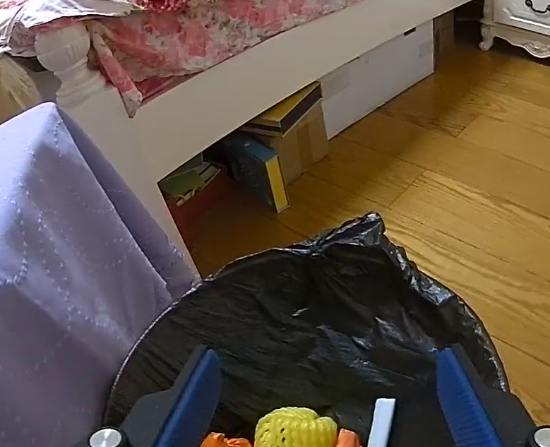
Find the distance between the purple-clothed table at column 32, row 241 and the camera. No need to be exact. The camera is 26 cm from the purple-clothed table at column 32, row 241.
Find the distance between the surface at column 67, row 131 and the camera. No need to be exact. The camera is 37 cm from the surface at column 67, row 131.
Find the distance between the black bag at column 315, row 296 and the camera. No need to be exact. The camera is 34 cm from the black bag at column 315, row 296.
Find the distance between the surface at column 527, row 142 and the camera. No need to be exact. The camera is 112 cm from the surface at column 527, row 142.
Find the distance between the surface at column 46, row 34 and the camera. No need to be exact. The camera is 56 cm from the surface at column 46, row 34.
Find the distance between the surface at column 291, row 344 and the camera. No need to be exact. The camera is 34 cm from the surface at column 291, row 344.
